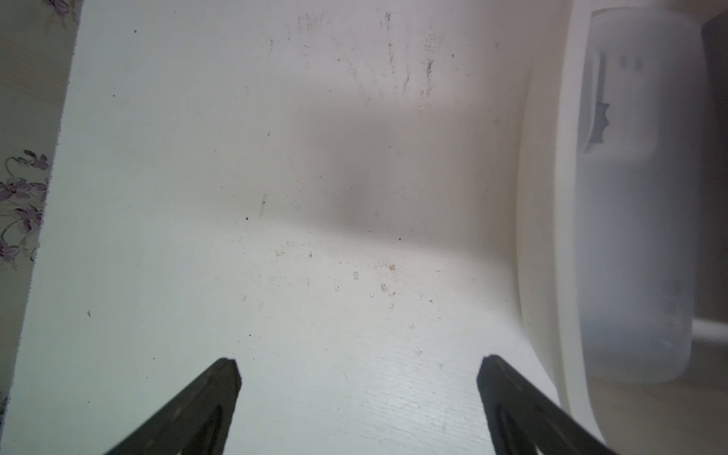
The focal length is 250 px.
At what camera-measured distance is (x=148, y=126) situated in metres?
0.208

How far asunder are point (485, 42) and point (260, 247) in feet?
0.723

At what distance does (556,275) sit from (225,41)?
266 mm

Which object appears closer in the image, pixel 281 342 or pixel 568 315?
pixel 568 315

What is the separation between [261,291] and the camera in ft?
0.642

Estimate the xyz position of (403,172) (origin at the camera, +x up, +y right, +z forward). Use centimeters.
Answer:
(3.6, 3.2, 18.9)

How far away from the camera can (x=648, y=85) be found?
0.163 metres

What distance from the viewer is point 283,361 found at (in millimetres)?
193

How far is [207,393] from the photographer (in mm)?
78

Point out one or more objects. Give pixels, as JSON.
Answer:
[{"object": "box wall", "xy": [543, 236]}]

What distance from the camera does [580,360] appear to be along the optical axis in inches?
4.00

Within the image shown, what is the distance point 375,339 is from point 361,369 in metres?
0.023

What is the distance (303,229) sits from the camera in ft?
0.637

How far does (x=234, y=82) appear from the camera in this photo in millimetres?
203

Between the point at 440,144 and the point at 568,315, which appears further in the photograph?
the point at 440,144

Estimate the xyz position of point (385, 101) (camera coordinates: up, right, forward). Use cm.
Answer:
(8.7, 1.9, 19.2)

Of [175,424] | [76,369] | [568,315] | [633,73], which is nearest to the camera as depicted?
[175,424]

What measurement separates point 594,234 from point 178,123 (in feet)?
1.042
